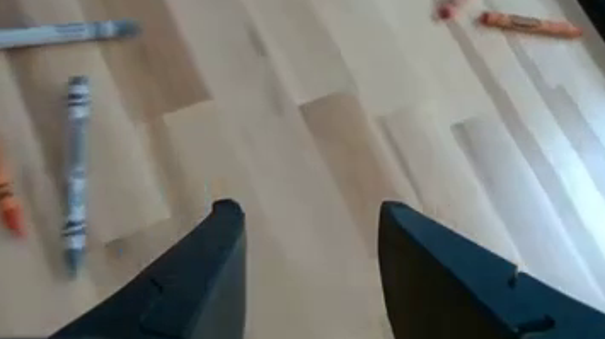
**Which of pixel [273, 29] and pixel [520, 55] is at the front, depth-wise? Return JSON.**
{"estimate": "pixel [273, 29]"}

**Does pixel [570, 155] appear closer to the camera than pixel [508, 314] in this picture? Return JSON.**
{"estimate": false}

**What depth would a depth sensor at the camera report for pixel [500, 116]? Use centimetres. Return JSON.**
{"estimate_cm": 36.4}

**Depth of pixel [329, 114] from the viewer? Use centimetres. Return JSON.**
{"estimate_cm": 31.3}

**Please report the distance between the lens and pixel [508, 130]. Use centimetres. Return JSON.**
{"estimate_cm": 36.3}

